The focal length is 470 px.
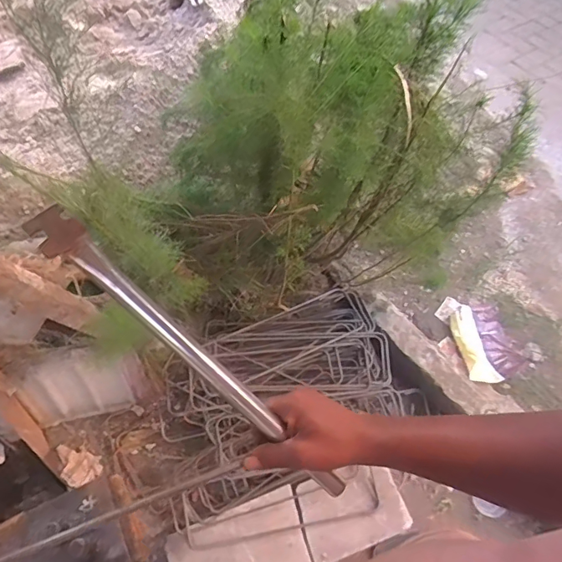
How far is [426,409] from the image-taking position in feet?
4.292

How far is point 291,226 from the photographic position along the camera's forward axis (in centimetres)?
133.3

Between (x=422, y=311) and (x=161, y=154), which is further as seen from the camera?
(x=422, y=311)

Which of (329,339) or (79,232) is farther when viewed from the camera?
(329,339)

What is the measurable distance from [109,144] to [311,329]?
0.742 m

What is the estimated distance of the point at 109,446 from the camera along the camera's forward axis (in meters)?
1.341

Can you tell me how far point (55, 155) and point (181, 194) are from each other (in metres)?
0.342

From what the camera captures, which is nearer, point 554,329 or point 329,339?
point 329,339

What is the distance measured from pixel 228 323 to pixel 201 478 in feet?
1.449

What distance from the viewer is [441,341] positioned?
1.449 m

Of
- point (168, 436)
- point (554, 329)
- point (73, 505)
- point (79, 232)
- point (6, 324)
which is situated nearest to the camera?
point (79, 232)

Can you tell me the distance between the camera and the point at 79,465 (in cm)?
131.7

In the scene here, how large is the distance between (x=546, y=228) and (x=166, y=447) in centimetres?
139.3

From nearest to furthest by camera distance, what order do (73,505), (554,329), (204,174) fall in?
1. (73,505)
2. (204,174)
3. (554,329)

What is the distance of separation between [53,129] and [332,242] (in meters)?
0.822

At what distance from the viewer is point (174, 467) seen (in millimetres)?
1331

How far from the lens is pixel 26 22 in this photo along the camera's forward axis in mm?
1547

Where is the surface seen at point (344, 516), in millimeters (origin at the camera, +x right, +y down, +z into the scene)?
(160, 595, 1191)

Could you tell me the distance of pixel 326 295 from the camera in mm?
1432

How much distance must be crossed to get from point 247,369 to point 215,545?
1.441 ft

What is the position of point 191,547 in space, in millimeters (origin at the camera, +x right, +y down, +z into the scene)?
(-218, 652, 1153)

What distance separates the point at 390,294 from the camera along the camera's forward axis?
4.918ft

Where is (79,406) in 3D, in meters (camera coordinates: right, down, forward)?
(-0.562, 0.350, 1.310)
